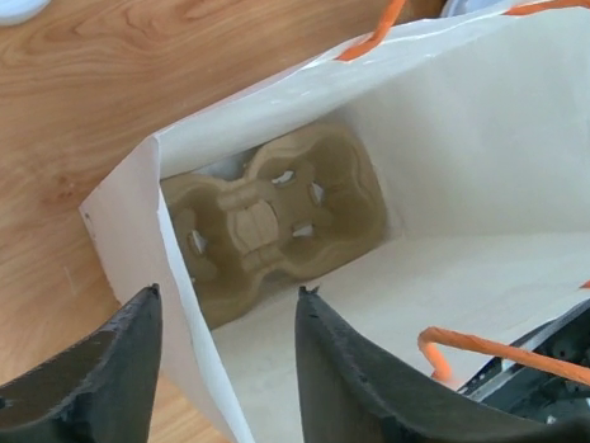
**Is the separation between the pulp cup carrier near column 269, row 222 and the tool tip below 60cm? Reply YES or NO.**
YES

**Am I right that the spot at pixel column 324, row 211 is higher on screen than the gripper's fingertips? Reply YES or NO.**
YES

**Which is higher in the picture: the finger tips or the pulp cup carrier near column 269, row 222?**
the pulp cup carrier near column 269, row 222

